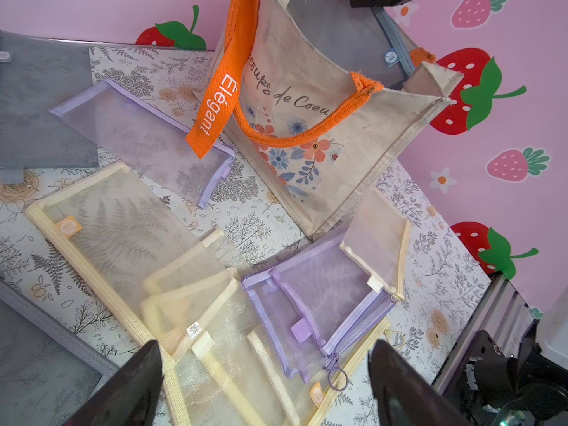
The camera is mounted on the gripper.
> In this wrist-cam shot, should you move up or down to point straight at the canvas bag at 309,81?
Shift up, then it points at the canvas bag at 309,81.
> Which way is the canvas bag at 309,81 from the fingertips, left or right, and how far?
Around 4.2 cm to the right.
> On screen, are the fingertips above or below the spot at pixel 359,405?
In the frame, the fingertips are above the spot at pixel 359,405.
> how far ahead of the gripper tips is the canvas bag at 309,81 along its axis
About 24.1 cm, forward only.
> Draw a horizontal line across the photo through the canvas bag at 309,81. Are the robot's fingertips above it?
No.
